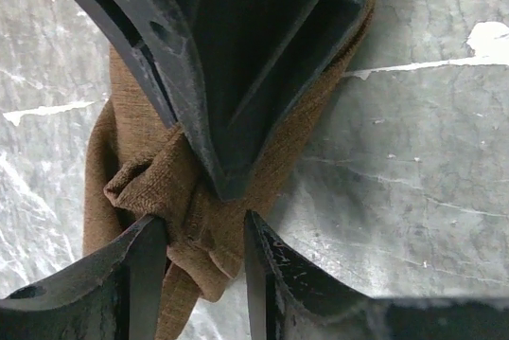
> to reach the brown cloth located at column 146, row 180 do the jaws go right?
nope
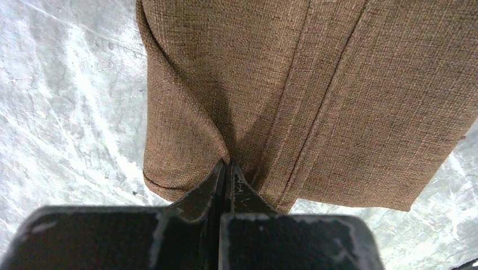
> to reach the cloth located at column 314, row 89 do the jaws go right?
yep
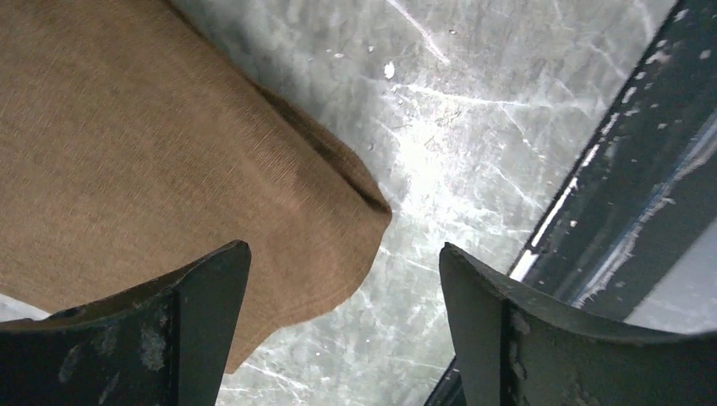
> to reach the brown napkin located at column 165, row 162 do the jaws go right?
nope
